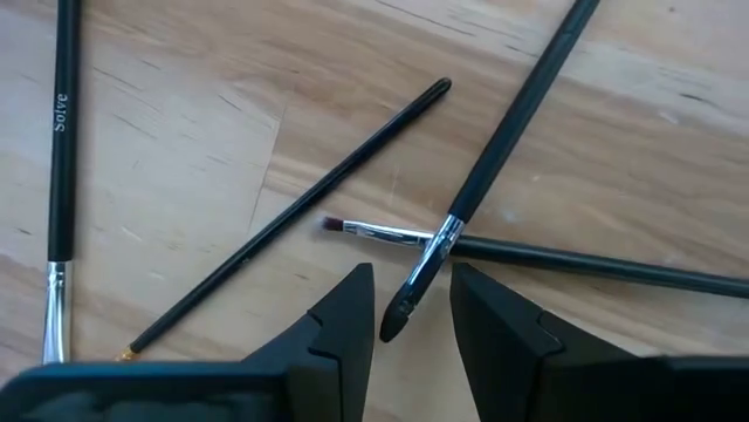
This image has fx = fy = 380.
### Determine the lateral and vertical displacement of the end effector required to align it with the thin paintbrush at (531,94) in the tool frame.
It's 3.1 cm right and 4.9 cm up in the gripper's frame.

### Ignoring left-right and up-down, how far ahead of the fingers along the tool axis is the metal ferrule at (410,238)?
0.5 cm more.

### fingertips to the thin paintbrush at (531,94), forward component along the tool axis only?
1.4 cm more.

